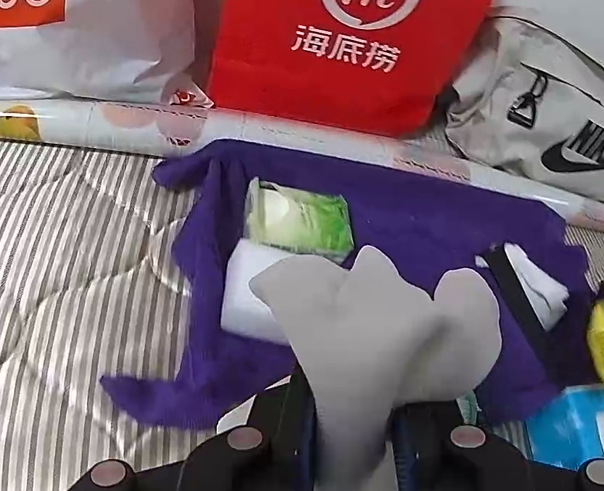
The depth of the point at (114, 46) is 11 in.
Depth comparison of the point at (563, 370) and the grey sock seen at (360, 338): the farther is the point at (563, 370).
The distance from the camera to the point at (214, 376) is 8 in.
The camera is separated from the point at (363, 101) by 16 in.
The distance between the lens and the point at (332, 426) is 3 in.
